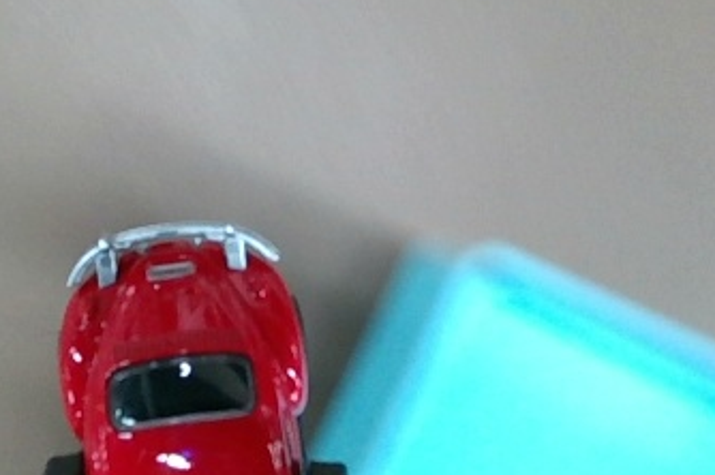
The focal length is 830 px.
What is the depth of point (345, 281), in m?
0.341
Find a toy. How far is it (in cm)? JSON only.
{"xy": [183, 343], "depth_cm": 14.5}
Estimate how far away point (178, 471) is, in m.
0.137
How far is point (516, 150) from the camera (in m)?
0.337
